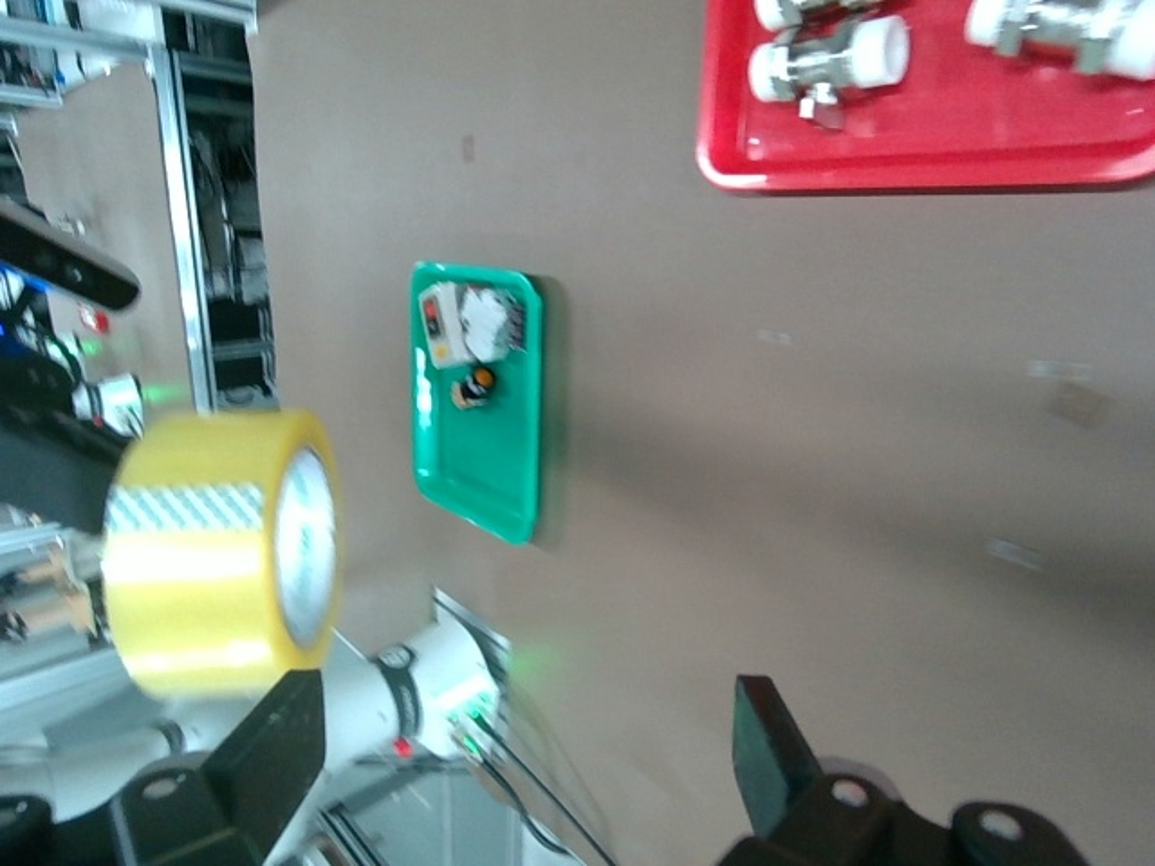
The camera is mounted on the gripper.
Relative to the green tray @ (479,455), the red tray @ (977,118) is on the right in the image.
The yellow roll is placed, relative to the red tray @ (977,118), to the left in this shot.
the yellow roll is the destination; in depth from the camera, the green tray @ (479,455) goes closer
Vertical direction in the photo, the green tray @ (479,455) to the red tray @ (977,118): up.
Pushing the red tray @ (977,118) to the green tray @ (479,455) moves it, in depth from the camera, farther
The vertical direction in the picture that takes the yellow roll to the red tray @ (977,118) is up.
